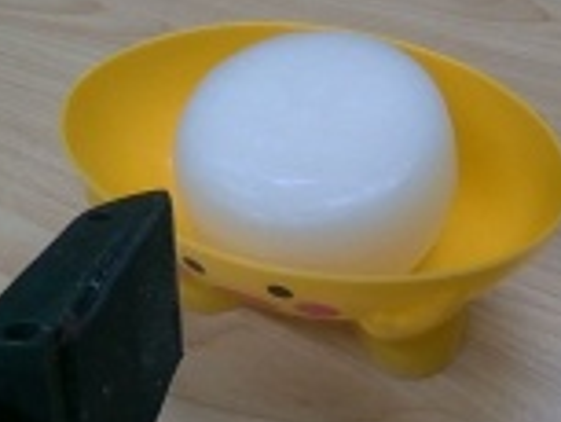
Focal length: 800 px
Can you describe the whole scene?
A yellow bowl with stubby feet and small face-like markings stands on a light wood-look surface. A rounded, shiny white object rests inside it. A dark part, likely one of the gripper's fingers, comes in from the lower left.

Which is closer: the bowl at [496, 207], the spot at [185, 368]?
bowl at [496, 207]

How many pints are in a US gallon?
There are 8 pints in a US gallon.

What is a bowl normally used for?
Holding food or other items.

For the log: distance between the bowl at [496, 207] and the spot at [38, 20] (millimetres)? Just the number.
216

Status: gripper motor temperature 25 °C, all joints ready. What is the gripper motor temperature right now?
The gripper motor temperature is 25 °C.

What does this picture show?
A smooth, rounded white object sits inside a yellow bowl with small feet, with a dark gripper part at the lower left.

